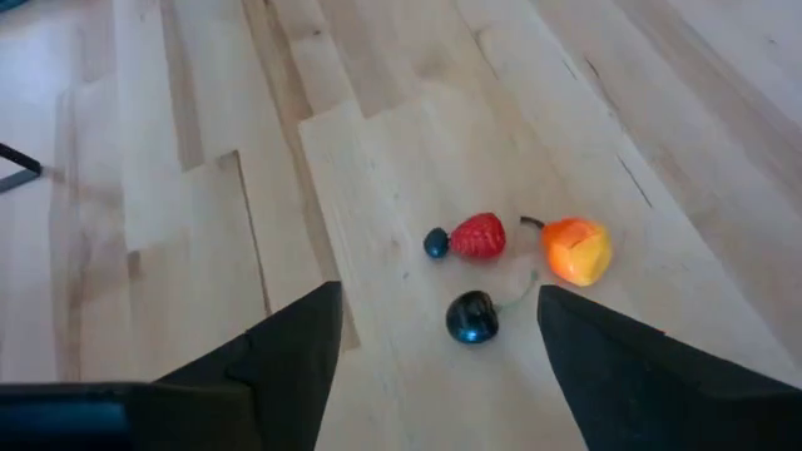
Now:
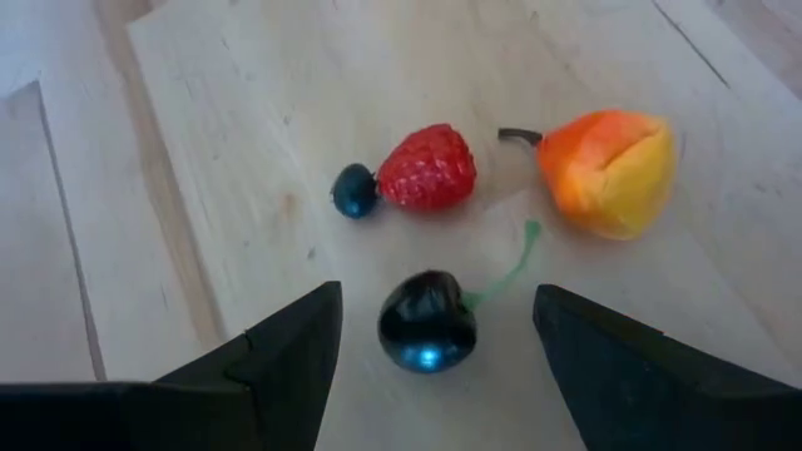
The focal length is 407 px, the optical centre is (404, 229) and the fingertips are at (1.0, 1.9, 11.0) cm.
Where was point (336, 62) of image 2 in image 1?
[428, 165]
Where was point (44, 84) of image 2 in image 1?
[242, 153]
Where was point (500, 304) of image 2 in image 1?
[513, 312]
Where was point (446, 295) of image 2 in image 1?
[485, 303]
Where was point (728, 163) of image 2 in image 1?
[648, 250]
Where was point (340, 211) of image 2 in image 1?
[426, 253]
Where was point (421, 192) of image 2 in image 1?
[475, 249]
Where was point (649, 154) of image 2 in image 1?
[594, 244]
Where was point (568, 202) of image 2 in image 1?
[553, 263]
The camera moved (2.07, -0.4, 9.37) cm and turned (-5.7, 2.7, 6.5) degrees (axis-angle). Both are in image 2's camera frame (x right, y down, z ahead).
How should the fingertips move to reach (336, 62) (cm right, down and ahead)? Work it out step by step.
Same point in image 1: (428, 165)
Lens distortion: small
With the camera's turn undone = (428, 165) rotated by (5.7, -2.7, -6.5) degrees = (399, 122)
Parallax in x = 399 - 336 = 63 px
Pixels from centre = 399 - 404 = -5 px
Depth = (focal length * move right - pixels from centre * move ahead) / parallax = (407 * 2.07 - (-5) * 9.37) / 63 = (842.49 - (-46.85)) / 63 = 889.34 / 63 = 14.1 cm
Right of the camera = (x - centre x) * depth / focal length = (336 - 404) * 14.1 / 407 = -2.4 cm
Down from the camera = (y - centre y) * depth / focal length = (62 - 229) * 14.1 / 407 = -5.8 cm
Offset = (right, down, depth) - fingertips = (-2.4, -5.8, 14.1) - (1.0, 1.9, 11.0) = (-3.4, -7.7, 3.1) cm
Between the fingers? no
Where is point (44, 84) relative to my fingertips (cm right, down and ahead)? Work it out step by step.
Same point in image 1: (242, 153)
Lens distortion: small
With the camera's turn undone = (242, 153) rotated by (5.7, -2.7, -6.5) degrees = (205, 129)
Parallax in x = 205 - 44 = 161 px
Pixels from centre = 205 - 404 = -199 px
Depth = (focal length * move right - pixels from centre * move ahead) / parallax = (407 * 2.07 - (-199) * 9.37) / 161 = (842.49 - (-1864.63)) / 161 = 2707.12 / 161 = 16.8 cm
Right of the camera ~ -15.1 cm
Down from the camera ~ -6.1 cm
Offset = (right, down, depth) - fingertips = (-15.1, -6.1, 16.8) - (1.0, 1.9, 11.0) = (-16.1, -8.0, 5.8) cm
Between the fingers? no
